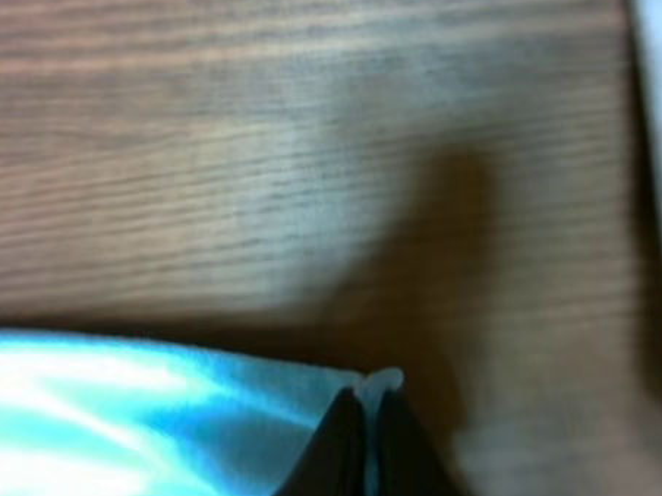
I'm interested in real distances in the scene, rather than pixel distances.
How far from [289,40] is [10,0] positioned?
0.217 ft

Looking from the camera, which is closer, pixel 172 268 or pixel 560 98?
pixel 560 98

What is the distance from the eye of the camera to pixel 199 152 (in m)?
0.116

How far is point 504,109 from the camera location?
10.4cm

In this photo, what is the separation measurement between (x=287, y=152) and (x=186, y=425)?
0.071 m

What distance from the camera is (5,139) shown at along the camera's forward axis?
122 millimetres

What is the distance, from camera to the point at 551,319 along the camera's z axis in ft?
0.366

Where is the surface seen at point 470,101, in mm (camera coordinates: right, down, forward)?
(32, -33, 105)

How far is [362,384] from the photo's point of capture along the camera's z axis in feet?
0.387

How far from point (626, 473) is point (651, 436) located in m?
0.012

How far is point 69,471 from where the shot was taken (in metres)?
0.129

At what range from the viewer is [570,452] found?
0.117 meters

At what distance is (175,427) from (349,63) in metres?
0.097

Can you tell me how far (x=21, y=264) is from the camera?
128mm

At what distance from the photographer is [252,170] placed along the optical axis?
11.5 cm

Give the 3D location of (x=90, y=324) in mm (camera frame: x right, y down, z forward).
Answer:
(-62, 20, 128)

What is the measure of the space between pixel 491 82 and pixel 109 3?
90 millimetres

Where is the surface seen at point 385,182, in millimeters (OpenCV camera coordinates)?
(13, -16, 111)

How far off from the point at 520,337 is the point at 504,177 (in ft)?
0.129
